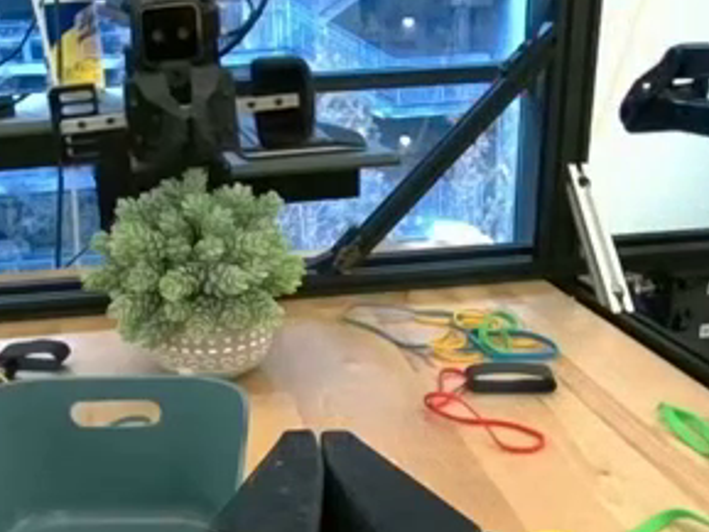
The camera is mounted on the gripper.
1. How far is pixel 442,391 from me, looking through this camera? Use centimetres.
Pixel 442,391 sits about 56.5 cm away.
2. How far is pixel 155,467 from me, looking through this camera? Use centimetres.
Pixel 155,467 sits about 39.6 cm away.
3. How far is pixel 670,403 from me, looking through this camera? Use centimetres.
Pixel 670,403 sits about 54.5 cm away.
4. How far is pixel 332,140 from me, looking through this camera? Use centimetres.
Pixel 332,140 sits about 117.1 cm away.
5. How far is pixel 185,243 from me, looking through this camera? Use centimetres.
Pixel 185,243 sits about 52.3 cm away.
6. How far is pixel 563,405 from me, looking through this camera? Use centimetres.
Pixel 563,405 sits about 54.8 cm away.
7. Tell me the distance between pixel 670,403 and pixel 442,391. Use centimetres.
Roughly 14.6 cm.
